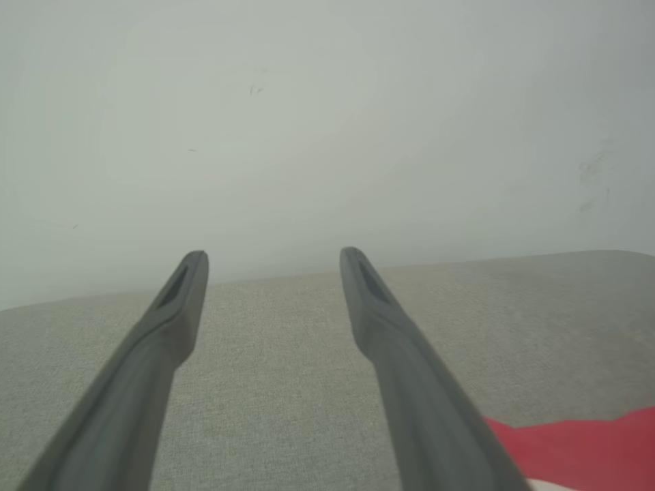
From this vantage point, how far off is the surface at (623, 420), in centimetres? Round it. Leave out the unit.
27
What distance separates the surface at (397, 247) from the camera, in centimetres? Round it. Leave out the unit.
71
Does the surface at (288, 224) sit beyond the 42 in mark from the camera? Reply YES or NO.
NO.
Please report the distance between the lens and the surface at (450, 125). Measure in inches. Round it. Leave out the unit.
25
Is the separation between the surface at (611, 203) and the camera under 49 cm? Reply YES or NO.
NO.
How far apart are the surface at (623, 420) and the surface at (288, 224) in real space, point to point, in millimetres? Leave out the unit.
491
